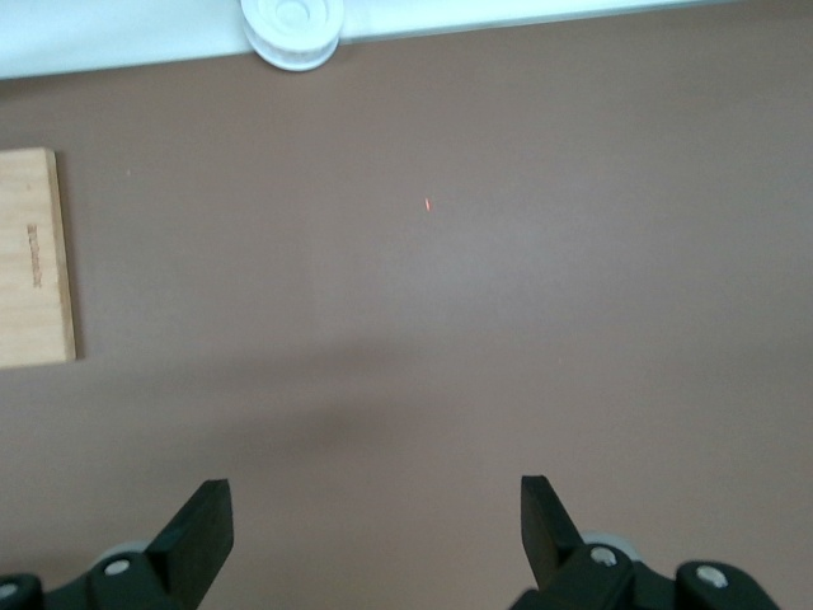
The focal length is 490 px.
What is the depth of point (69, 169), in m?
0.560
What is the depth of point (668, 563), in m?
0.554
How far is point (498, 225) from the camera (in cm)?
55.7
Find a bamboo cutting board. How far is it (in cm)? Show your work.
Pixel: (34, 295)
Edge pixels: (37, 149), (37, 364)
Size in the image = 364 − 149 = 215 px
Real size ≈ 24.0 cm
Distance = focal length × real size / size in the image = 490 × 24.0 / 215 = 54.7 cm
